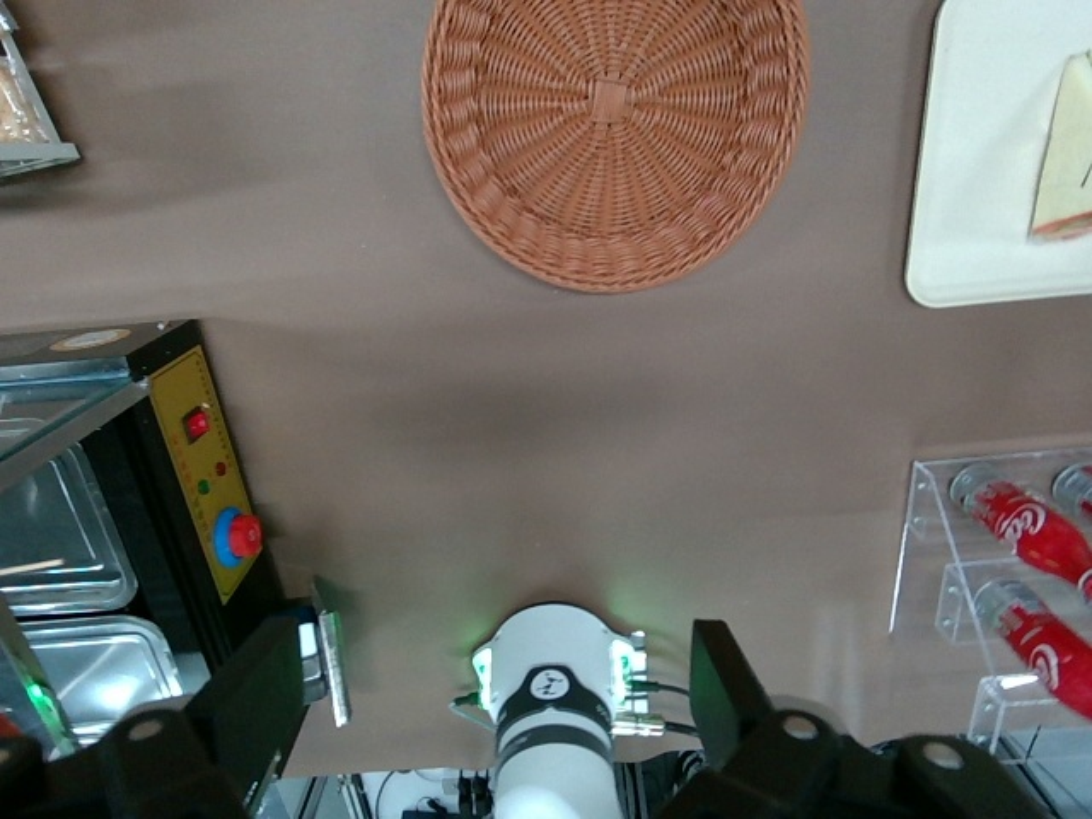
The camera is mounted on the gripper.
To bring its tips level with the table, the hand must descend 48 centimetres.
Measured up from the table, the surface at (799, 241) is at 0 centimetres.
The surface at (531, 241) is 3 centimetres above the table.
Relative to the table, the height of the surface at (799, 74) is 6 centimetres.
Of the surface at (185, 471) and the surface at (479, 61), the surface at (185, 471) is higher.
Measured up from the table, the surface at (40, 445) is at 23 centimetres.
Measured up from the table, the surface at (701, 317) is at 0 centimetres.
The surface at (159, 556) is 13 centimetres above the table.
